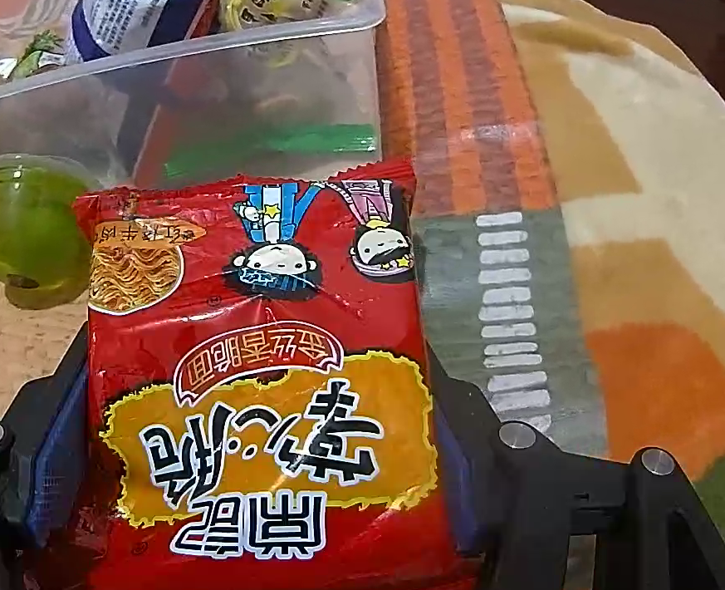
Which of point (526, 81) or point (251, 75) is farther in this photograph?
point (526, 81)

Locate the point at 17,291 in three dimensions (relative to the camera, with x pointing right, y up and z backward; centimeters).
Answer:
(-13.4, -0.3, -17.0)

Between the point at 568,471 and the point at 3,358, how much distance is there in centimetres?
17.7

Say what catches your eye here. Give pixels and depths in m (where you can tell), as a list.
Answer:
- clear bin [329, 71]
- red noodle packet [263, 389]: 0.089 m

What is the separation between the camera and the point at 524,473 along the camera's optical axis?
0.076 meters

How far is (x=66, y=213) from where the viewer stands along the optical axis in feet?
0.515

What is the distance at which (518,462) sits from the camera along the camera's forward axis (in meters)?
0.078

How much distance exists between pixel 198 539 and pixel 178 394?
0.027 m

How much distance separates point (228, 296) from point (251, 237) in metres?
0.013

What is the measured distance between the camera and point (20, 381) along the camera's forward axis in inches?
5.79

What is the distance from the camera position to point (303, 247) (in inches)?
3.98

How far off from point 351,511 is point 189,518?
1.04 inches

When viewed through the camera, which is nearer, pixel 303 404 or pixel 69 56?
pixel 303 404

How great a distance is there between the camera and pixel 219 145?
16.3 centimetres

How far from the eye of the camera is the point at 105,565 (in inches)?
2.76

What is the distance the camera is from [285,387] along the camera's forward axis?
0.090 m

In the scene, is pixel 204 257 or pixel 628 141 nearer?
pixel 204 257

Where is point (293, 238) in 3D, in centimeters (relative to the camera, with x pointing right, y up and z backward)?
(-1.4, 1.1, -10.2)
